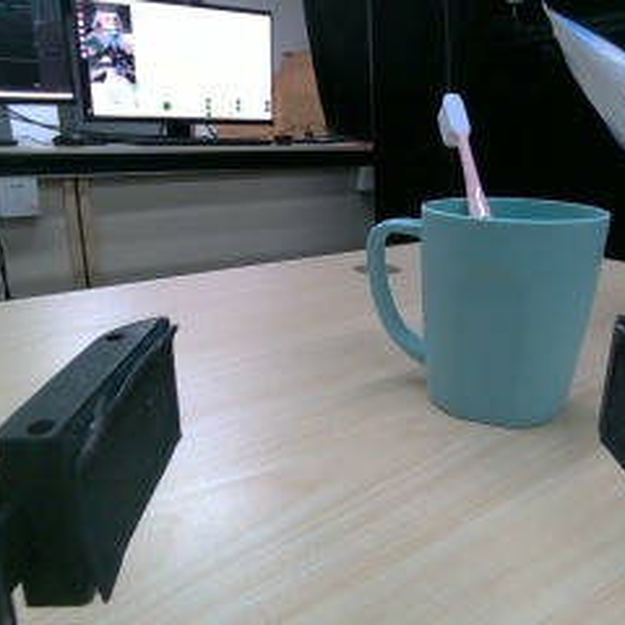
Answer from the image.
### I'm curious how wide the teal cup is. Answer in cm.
11.2 cm.

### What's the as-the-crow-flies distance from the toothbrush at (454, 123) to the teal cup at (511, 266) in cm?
12.2 cm.

